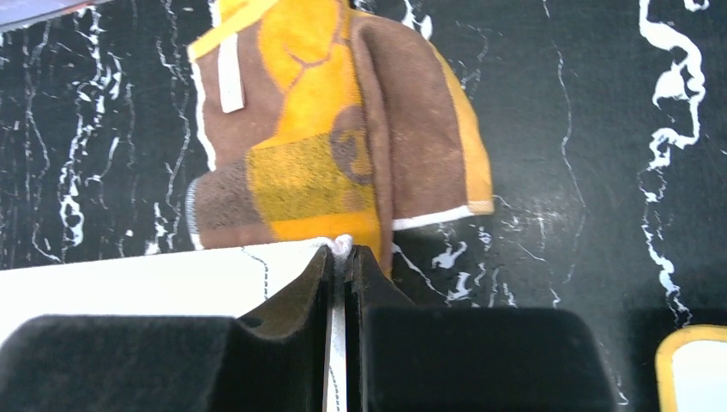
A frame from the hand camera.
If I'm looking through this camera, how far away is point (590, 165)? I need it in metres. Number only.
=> 0.206
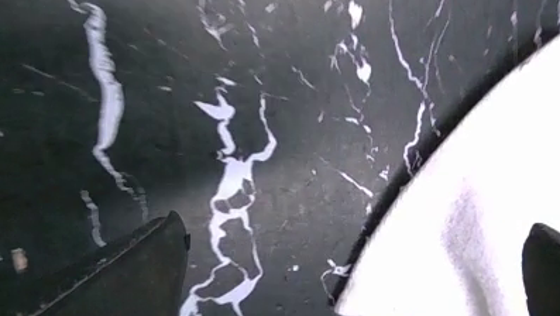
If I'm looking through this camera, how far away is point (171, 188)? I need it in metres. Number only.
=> 0.227
